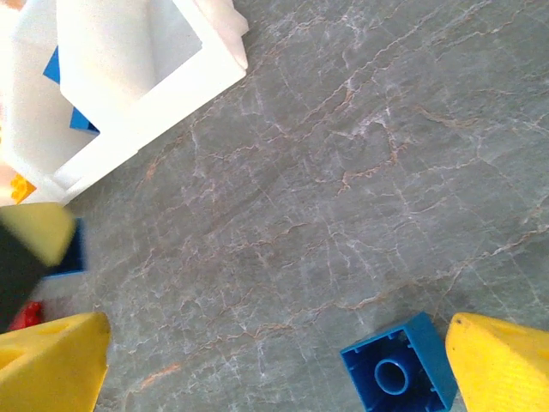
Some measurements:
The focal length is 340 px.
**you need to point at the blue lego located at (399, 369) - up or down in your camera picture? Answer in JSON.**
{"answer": "down"}

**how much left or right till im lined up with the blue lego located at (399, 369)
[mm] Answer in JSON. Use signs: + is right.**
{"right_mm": 51}

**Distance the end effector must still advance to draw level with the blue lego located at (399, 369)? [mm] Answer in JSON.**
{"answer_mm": 27}

